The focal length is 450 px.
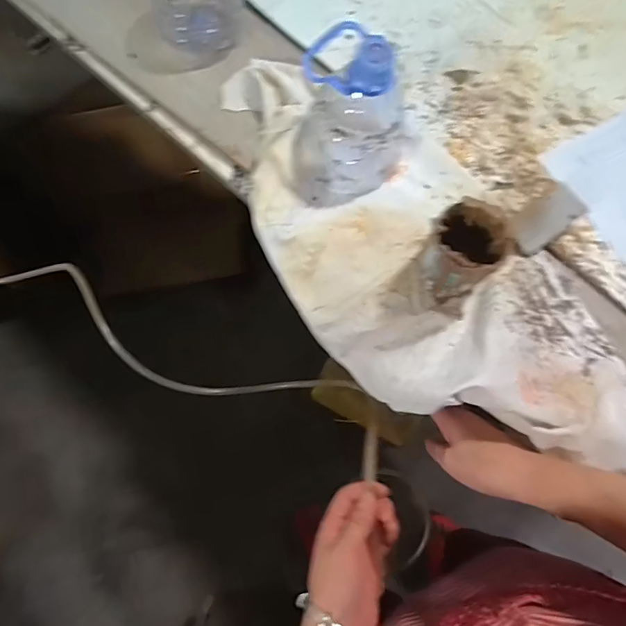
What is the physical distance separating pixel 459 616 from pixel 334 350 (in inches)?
11.42

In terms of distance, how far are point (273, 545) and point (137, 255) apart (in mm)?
894

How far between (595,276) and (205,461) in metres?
0.885

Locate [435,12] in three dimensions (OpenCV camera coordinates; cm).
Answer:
(14.3, -35.0, 51.9)

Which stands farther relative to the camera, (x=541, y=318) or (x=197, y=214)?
(x=197, y=214)

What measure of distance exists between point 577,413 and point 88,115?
127.4cm

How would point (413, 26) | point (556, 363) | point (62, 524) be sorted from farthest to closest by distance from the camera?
point (62, 524), point (413, 26), point (556, 363)

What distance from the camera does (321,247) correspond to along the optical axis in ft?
1.414

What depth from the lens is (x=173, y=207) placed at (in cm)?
134.4

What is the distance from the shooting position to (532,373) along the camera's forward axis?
1.203 ft

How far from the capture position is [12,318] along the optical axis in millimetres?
1287

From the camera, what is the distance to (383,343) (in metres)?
0.416

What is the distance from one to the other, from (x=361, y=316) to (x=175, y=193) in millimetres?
1082

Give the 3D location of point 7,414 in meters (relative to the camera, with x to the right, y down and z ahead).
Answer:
(-0.874, 0.291, 1.276)

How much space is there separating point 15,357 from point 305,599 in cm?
127.3

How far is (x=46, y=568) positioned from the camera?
1.172 meters

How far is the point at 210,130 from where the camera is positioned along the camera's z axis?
0.491m

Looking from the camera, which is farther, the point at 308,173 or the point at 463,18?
the point at 463,18

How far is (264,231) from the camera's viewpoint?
0.438 meters

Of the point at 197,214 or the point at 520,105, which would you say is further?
the point at 197,214

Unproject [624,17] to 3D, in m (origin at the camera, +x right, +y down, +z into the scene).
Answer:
(0.358, -0.340, 0.511)

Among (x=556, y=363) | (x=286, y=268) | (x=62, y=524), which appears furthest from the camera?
(x=62, y=524)

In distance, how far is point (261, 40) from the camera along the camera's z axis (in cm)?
52.0
